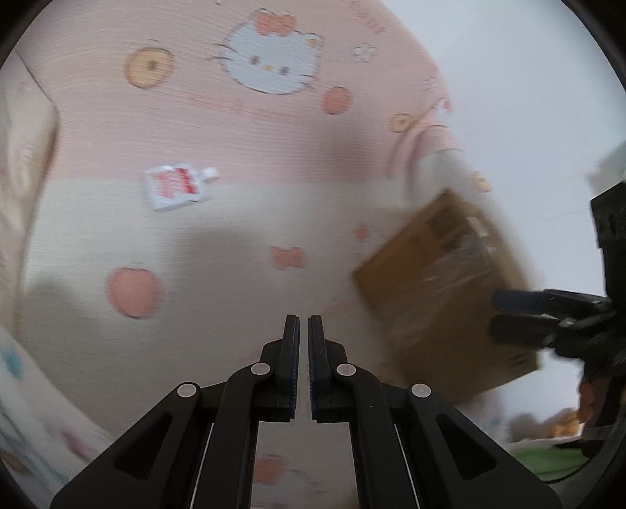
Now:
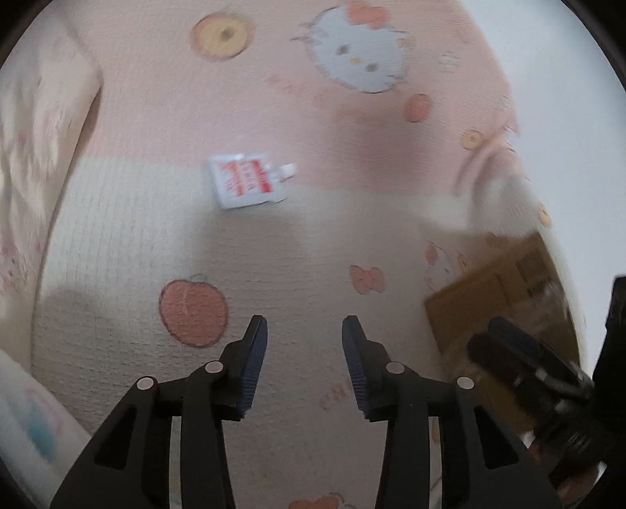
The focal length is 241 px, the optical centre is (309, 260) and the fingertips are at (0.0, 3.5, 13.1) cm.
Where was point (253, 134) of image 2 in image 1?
[181, 146]
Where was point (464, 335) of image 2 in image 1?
[393, 299]
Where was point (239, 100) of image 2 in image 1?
[167, 119]
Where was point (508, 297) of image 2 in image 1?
[428, 256]
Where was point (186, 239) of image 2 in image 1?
[126, 236]
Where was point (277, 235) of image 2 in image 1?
[201, 227]
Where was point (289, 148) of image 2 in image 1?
[213, 154]
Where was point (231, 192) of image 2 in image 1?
[161, 196]
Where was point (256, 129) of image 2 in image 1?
[183, 141]
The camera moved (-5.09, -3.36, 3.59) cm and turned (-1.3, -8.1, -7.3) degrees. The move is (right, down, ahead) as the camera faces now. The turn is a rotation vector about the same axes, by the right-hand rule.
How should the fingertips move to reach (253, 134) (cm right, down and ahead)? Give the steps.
Match in image 1: (181, 146)
Lens distortion: too large to triangulate
Depth ≈ 26.7 cm
Right of the camera ≈ -7.0 cm
Down from the camera ≈ -15.8 cm
From the fingertips = (right, down, depth) − fingertips = (-7.0, -15.8, 26.7) − (0.0, 3.5, 13.1) = (-7.0, -19.3, 13.6) cm
Would the fingertips close on that exact spot? no
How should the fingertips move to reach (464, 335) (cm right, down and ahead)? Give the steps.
Match in image 1: (393, 299)
Lens distortion: too large to triangulate
Depth ≈ 25.1 cm
Right of the camera ≈ 19.8 cm
Down from the camera ≈ 9.7 cm
From the fingertips = (right, down, depth) − fingertips = (19.8, 9.7, 25.1) − (0.0, 3.5, 13.1) = (19.8, 6.2, 12.0) cm
Would the fingertips close on that exact spot? no
